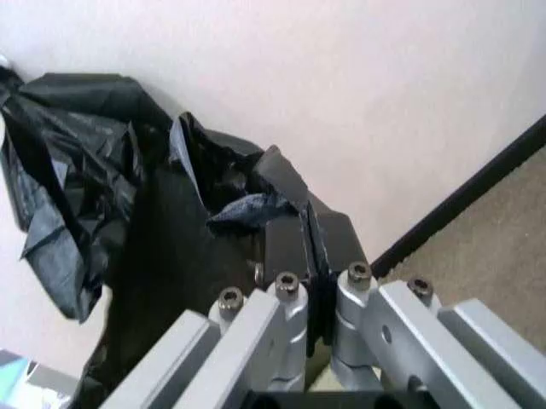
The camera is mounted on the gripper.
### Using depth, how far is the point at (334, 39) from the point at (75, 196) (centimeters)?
43.1 centimeters

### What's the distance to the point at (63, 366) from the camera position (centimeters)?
78.6 centimeters

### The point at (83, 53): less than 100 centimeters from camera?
yes

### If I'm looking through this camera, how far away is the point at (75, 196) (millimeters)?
381 millimeters

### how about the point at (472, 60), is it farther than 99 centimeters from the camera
no

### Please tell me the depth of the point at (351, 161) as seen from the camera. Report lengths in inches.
22.3 inches

